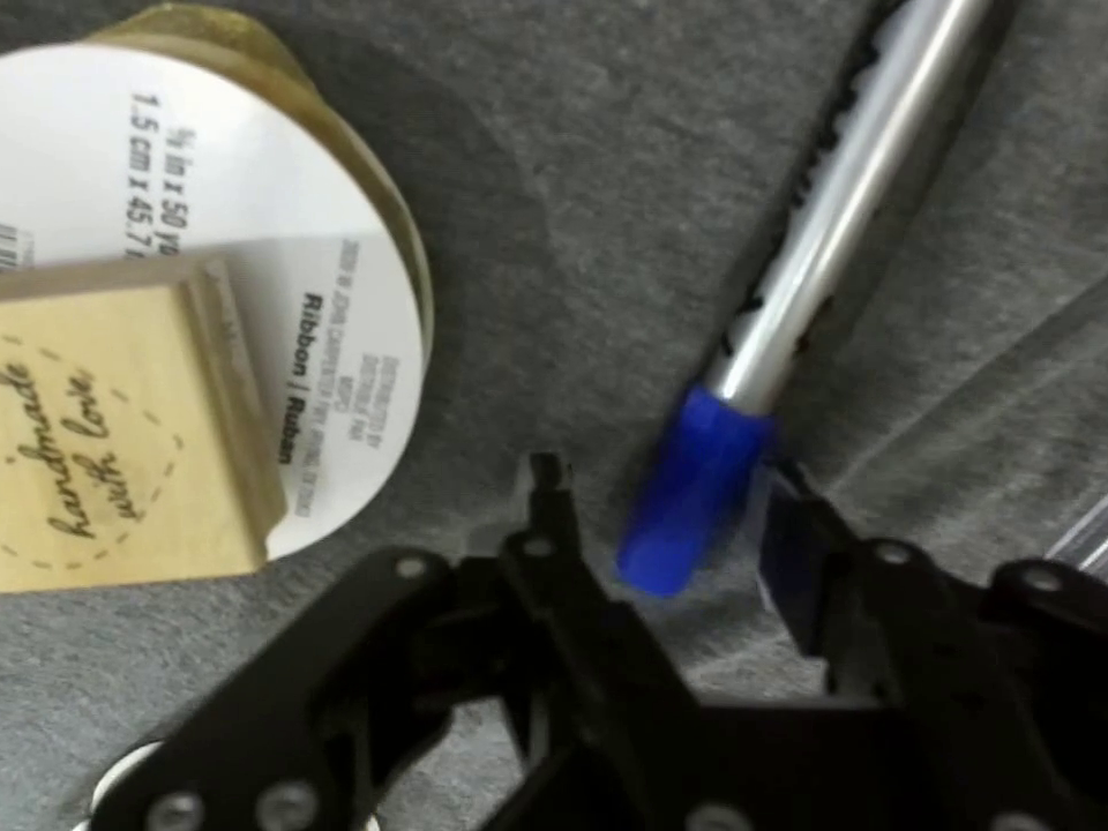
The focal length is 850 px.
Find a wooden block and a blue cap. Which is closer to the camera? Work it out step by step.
Wooden block: at (67, 373), depth ≈ 12.7 cm
Blue cap: at (718, 440), depth ≈ 16.9 cm
Depths: 12.7 < 16.9
Closer: wooden block
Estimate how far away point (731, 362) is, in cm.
16.5
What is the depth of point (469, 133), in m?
0.152
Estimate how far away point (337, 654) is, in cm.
9.9
